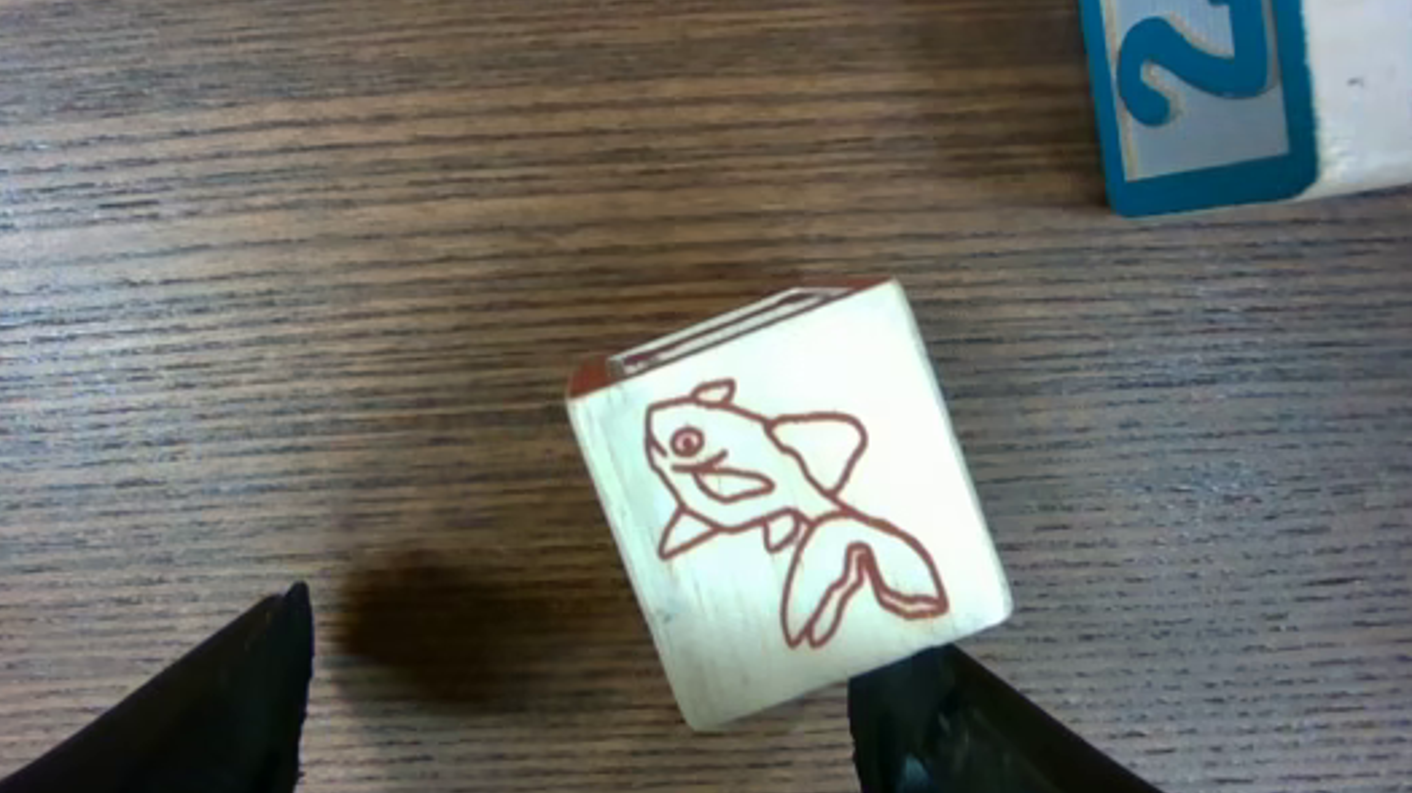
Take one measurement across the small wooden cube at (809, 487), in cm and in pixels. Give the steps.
Real span ≈ 2.9 cm
Edge pixels: (623, 555), (954, 435)
Apparent span = √((954 - 623)² + (555 - 435)²) = 352 px
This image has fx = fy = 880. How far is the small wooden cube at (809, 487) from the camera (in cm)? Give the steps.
Depth = focal length · real span / apparent span = 880 · 2.9 / 352 = 7.2 cm
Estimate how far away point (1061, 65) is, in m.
0.10
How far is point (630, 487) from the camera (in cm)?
7.3
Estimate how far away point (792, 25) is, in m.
0.10
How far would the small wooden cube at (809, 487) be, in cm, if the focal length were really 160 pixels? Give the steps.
Depth = focal length · real span / apparent span = 160 · 2.9 / 352 = 1.3 cm
